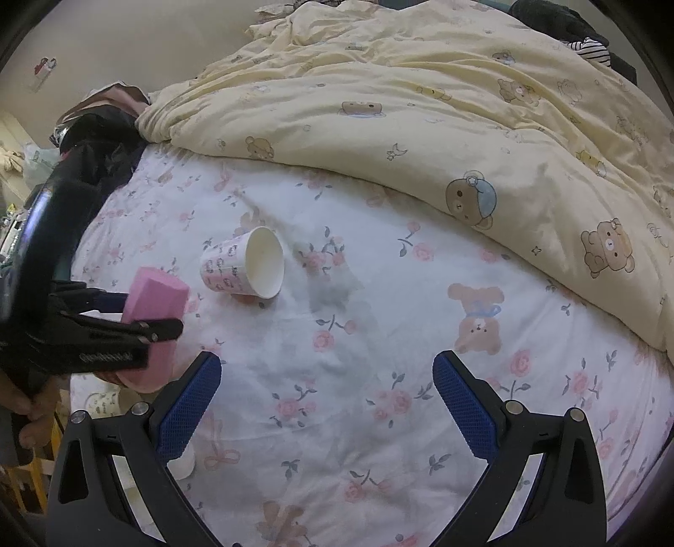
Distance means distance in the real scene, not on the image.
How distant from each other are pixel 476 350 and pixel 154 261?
1.431 feet

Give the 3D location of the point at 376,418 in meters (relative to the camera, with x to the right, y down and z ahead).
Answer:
(0.041, 0.113, 0.187)

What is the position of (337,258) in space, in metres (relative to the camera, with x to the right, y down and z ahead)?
(0.010, -0.021, 0.254)

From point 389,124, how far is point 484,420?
28.3 centimetres

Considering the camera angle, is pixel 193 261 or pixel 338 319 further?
pixel 193 261

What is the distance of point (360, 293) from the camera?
235 millimetres

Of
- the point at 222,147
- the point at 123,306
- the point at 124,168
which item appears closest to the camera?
the point at 123,306

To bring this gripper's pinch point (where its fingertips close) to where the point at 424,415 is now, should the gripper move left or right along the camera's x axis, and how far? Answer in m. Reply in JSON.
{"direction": "right", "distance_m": 0.076}

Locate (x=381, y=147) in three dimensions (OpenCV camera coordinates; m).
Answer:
(0.055, -0.133, 0.233)

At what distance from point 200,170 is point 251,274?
0.334 m

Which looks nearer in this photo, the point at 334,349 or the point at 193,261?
the point at 334,349

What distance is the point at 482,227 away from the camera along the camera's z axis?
20.6 centimetres

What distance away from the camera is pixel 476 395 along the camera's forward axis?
2.85 inches

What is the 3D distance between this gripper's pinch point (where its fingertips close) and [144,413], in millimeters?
92

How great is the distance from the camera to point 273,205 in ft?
1.016

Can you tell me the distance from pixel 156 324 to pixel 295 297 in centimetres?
13.9

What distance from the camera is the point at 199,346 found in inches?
10.29

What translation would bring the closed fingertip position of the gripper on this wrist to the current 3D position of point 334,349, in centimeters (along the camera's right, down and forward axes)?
(0.6, 2.5, 9.6)

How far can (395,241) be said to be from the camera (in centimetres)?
24.4

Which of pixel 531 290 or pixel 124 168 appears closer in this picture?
pixel 531 290

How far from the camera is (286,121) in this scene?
0.294m

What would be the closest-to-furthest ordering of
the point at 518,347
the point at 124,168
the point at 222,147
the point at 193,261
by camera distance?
1. the point at 518,347
2. the point at 193,261
3. the point at 222,147
4. the point at 124,168

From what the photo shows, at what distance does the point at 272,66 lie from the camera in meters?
0.463

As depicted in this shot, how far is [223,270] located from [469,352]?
0.763 feet

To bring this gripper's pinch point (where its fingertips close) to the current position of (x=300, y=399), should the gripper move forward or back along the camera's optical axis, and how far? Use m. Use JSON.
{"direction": "forward", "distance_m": 0.083}

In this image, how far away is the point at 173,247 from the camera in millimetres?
348

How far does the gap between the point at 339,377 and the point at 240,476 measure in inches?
5.59
